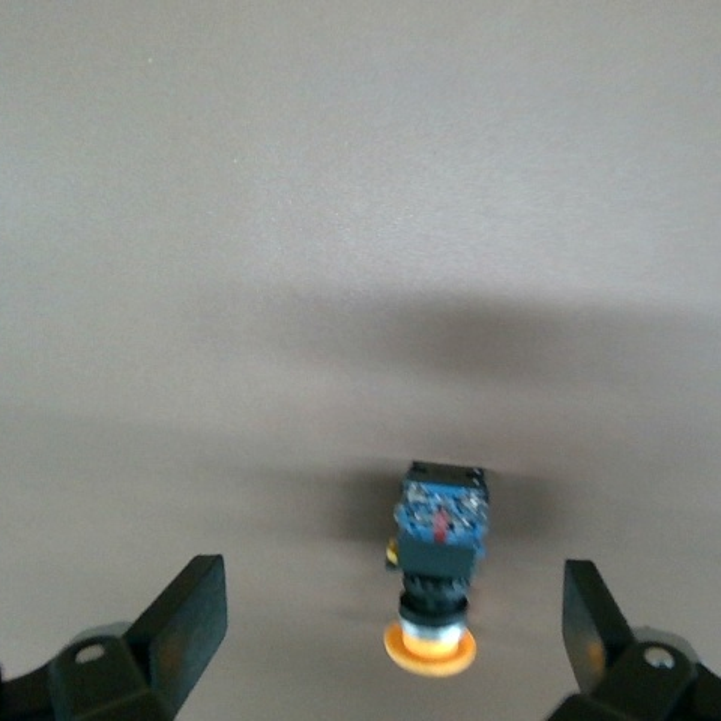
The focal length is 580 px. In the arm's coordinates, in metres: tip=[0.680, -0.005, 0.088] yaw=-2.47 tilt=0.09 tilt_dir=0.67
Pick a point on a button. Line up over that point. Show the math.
Button: at (437, 565)
Spot straight below the gripper: (422, 499)
Offset right in the picture: about 0.006 m
Offset up in the picture: about -0.025 m
Picture right, in the arm's axes = (cos(yaw), sin(yaw)) = (cos(-2.47), sin(-2.47)) = (-0.783, -0.622)
Picture up, in the arm's axes = (-sin(yaw), cos(yaw)) = (0.622, -0.783)
Move = offset right * picture right + offset up * picture up = 0.006 * (-0.783, -0.622) + (-0.025) * (0.622, -0.783) = (-0.020, 0.016) m
Goal = tip + move = (0.680, -0.005) + (-0.020, 0.016) = (0.660, 0.011) m
Distance to move = sqrt((-0.020)^2 + 0.016^2) = 0.026 m
Lined up already (within 0.02 m)? 0.026 >= 0.02, so no
